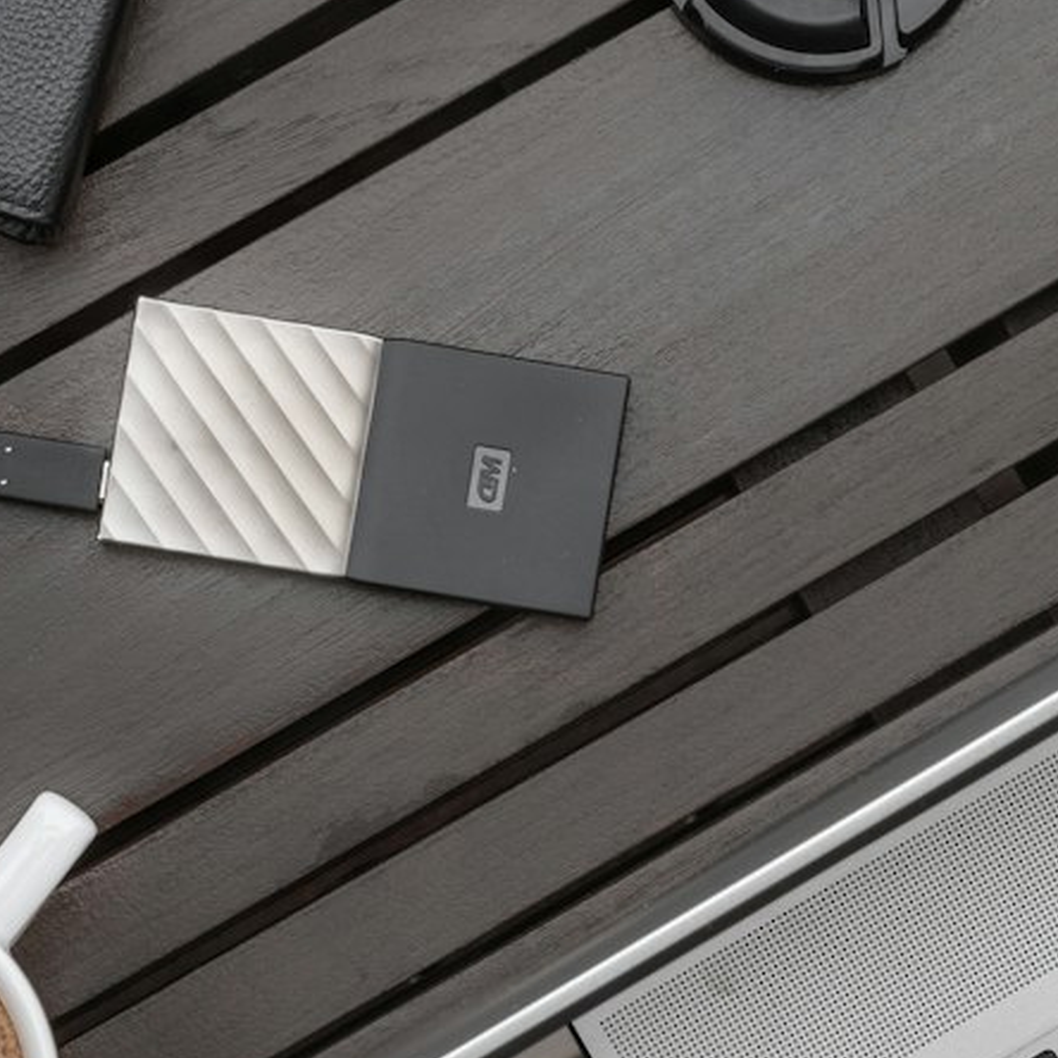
required jaw opening for the portable ssd drive (centimeters):
4.6
